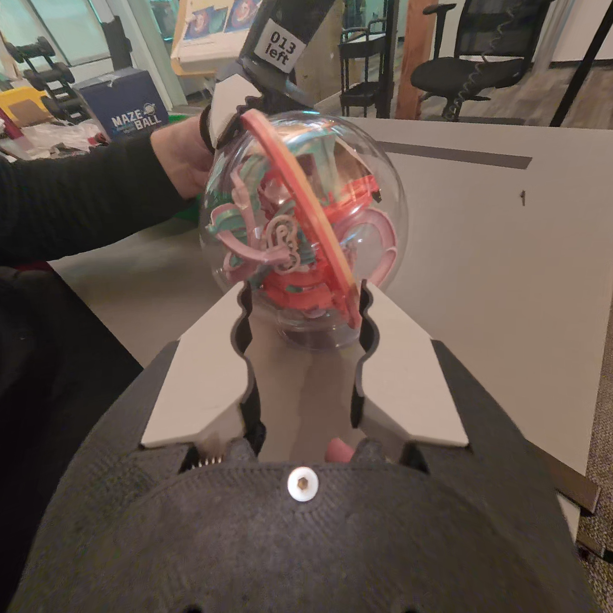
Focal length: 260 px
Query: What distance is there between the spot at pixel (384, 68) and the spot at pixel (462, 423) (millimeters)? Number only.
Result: 2393
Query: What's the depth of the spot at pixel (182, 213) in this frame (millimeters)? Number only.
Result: 454
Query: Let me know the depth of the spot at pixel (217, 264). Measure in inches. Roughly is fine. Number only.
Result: 7
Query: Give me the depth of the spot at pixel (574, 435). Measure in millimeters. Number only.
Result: 177
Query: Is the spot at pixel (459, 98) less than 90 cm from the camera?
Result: No.
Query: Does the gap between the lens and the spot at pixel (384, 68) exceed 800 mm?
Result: Yes.
